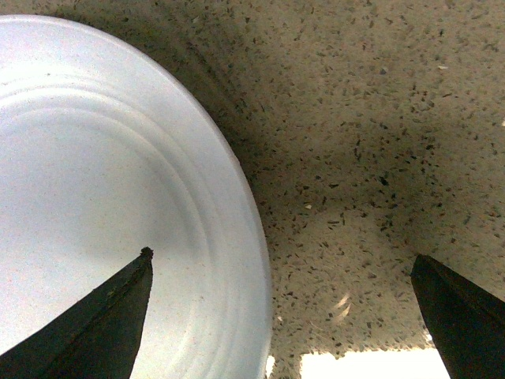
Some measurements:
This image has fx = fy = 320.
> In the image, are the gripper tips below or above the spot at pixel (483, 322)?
Above.
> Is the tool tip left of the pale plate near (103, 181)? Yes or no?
No.
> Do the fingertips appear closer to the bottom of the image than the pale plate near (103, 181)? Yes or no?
Yes.
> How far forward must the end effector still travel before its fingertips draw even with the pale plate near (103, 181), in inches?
Approximately 1.6in.
